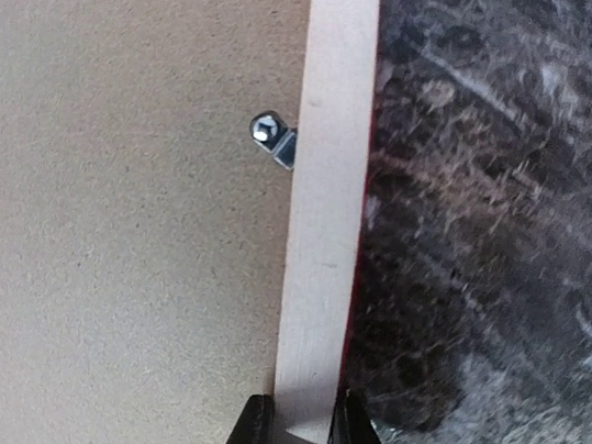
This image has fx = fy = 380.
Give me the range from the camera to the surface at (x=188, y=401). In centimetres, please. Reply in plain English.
The camera sees the surface at (x=188, y=401) at a depth of 10.7 centimeters.
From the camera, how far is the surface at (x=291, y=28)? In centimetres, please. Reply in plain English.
Judging by eye, the surface at (x=291, y=28) is 9.1 centimeters from the camera.
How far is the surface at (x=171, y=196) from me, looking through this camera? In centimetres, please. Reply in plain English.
Looking through the camera, the surface at (x=171, y=196) is about 10.1 centimeters away.
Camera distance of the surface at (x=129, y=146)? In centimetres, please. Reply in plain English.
The camera sees the surface at (x=129, y=146) at a depth of 10.2 centimeters.
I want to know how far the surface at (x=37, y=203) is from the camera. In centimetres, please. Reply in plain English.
In this image, the depth of the surface at (x=37, y=203) is roughly 11.1 centimeters.
